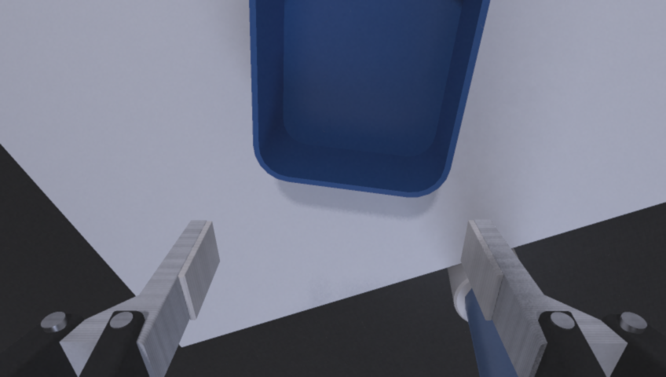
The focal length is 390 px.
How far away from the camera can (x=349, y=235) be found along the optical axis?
464 millimetres

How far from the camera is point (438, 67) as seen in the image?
1.183 feet

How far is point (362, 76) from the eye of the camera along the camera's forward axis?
14.73 inches

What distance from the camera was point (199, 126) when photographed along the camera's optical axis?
0.43 meters

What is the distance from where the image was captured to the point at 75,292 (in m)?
1.75

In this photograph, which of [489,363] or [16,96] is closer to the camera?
[489,363]

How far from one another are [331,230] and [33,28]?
38.6 cm

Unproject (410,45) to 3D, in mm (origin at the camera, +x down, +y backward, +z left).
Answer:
(-132, -355, -71)

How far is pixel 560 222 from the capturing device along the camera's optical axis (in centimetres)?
41.7

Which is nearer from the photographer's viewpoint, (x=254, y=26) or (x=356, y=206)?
(x=254, y=26)

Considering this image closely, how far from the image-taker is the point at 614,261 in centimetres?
128.8

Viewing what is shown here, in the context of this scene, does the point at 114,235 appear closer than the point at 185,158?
No

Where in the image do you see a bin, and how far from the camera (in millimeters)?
(362, 89), 380 millimeters

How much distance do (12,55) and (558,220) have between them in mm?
620

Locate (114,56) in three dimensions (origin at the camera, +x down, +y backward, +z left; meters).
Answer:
(-0.138, -0.405, 0.230)

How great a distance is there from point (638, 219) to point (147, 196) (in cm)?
140.1

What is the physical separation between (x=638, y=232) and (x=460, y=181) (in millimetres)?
1180

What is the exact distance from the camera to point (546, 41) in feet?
1.12
